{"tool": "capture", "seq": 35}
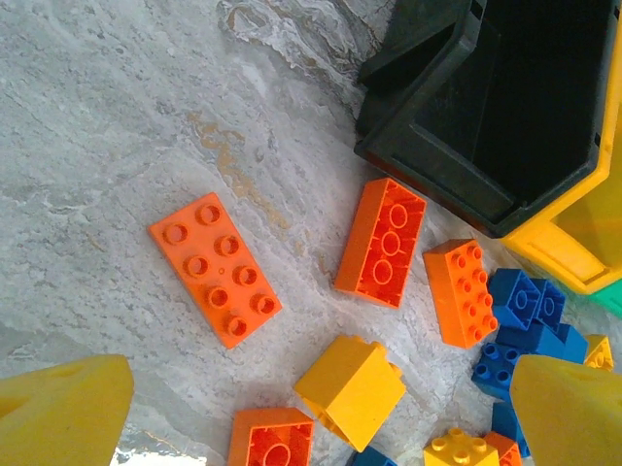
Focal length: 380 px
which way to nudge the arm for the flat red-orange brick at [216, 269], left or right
Left.

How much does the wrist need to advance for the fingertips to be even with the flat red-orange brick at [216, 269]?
7.4 cm.

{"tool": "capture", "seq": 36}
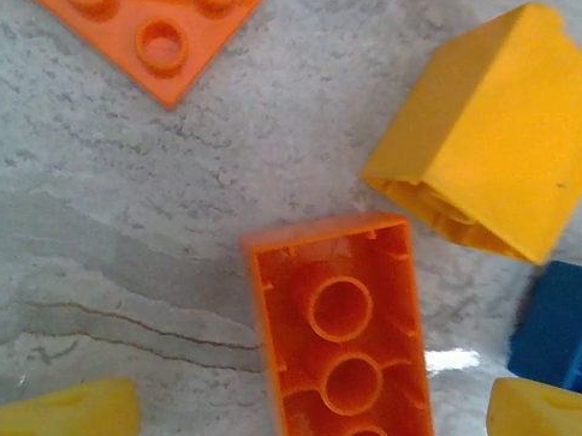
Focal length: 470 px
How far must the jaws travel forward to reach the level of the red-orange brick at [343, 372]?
1.0 cm.

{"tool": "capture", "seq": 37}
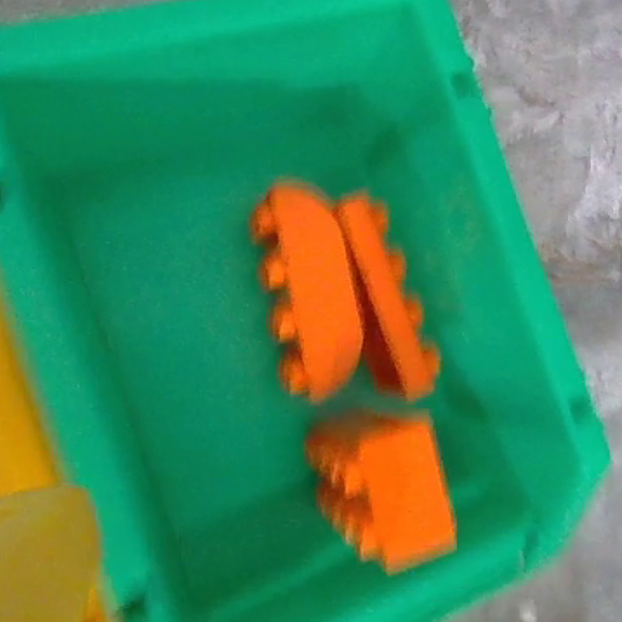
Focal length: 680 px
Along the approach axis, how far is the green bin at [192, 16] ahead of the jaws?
9.6 cm.

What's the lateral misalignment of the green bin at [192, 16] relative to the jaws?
5.2 cm left.

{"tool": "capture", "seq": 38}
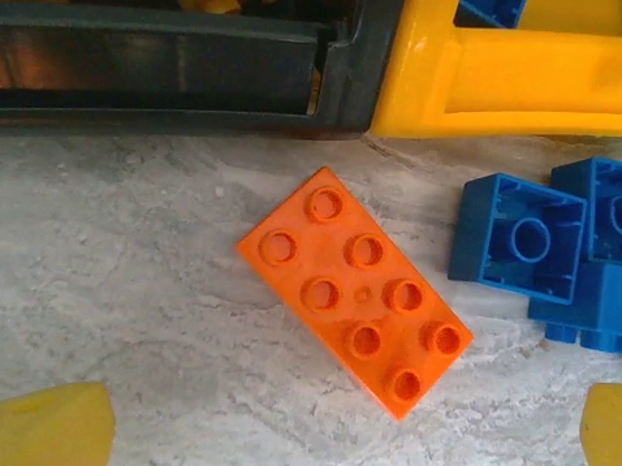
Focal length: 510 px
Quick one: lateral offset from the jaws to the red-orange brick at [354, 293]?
0.2 cm right.

